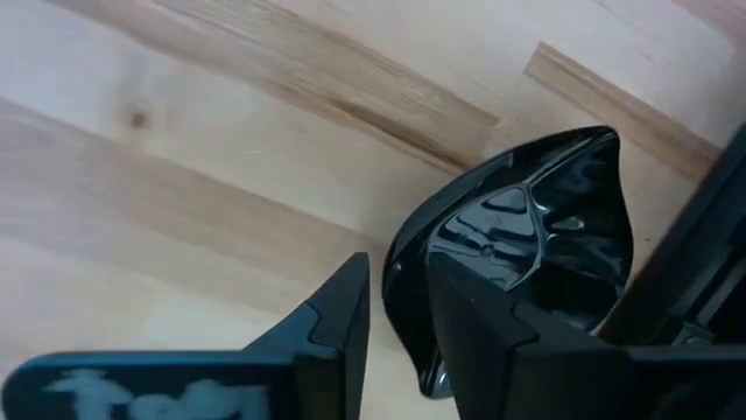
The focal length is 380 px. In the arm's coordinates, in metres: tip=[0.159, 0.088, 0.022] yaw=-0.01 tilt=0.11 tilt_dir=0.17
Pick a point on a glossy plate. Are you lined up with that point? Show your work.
Glossy plate: pixel (526, 252)
Going straight down, the gripper lands at: (403, 262)
Offset right in the image ≈ 0.039 m
Offset up in the image ≈ 0.001 m
Image right, in the arm's axes = (cos(yaw), sin(yaw)) = (cos(-0.01), sin(-0.01)) = (1.000, -0.010)
Image up, in the arm's axes = (-sin(yaw), cos(yaw)) = (0.010, 1.000)
Move = offset right × image right + offset up × image up = 0.039 × (1.000, -0.010) + 0.001 × (0.010, 1.000) = (0.039, 0.001) m
Goal = tip + move = (0.159, 0.088) + (0.039, 0.001) = (0.198, 0.089) m
Length of the move = √(0.039² + 0.001²) = 0.039 m
Lined up (within 0.02 m)? 0.039 ≥ 0.02, so no
